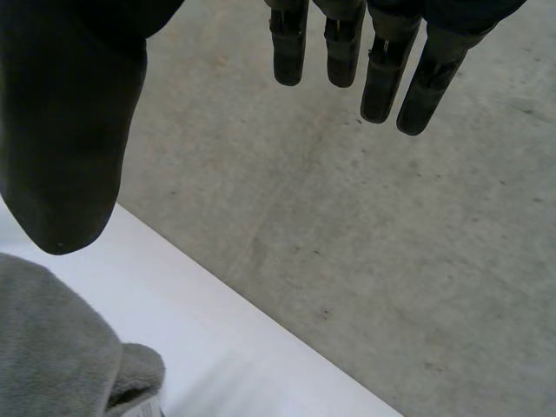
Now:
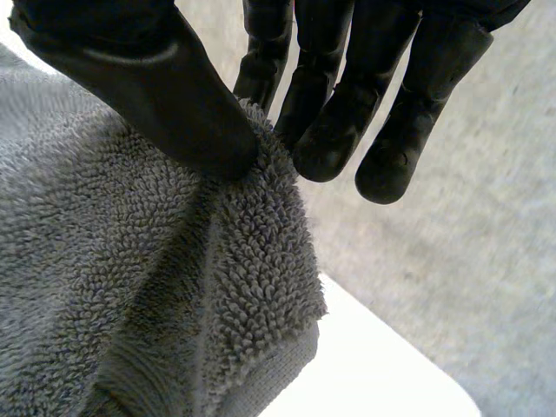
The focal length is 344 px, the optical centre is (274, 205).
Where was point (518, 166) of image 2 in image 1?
[517, 250]
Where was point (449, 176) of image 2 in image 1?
[456, 262]
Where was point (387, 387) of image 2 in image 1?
out of view
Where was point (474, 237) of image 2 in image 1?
[489, 320]
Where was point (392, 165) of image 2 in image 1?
moved
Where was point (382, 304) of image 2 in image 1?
[406, 398]
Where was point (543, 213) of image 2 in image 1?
[549, 293]
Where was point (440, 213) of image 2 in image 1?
[451, 298]
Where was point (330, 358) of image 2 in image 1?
out of view
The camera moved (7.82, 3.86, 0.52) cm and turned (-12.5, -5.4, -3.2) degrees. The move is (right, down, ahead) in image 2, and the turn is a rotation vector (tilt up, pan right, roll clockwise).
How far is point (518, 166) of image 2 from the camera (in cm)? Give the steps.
Same point in image 1: (517, 250)
Lens distortion: small
Corrected for the turn = (517, 250) rotated by (12.5, 5.4, 3.2) degrees = (566, 190)
Parallax in x = 566 - 518 = 48 px
Pixels from centre = 566 - 274 = 292 px
Depth = (focal length · move right - pixels from centre · move ahead) / parallax = (344 · 7.82 - 292 · 0.52) / 48 = (2690.08 - 151.84) / 48 = 2538.24 / 48 = 52.9 cm
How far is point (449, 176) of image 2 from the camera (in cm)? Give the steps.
Same point in image 1: (456, 262)
Lens distortion: small
Corrected for the turn = (456, 262) rotated by (12.5, 5.4, 3.2) degrees = (495, 199)
Parallax in x = 495 - 449 = 46 px
Pixels from centre = 495 - 274 = 221 px
Depth = (focal length · move right - pixels from centre · move ahead) / parallax = (344 · 7.82 - 221 · 0.52) / 46 = (2690.08 - 114.92) / 46 = 2575.16 / 46 = 56.0 cm
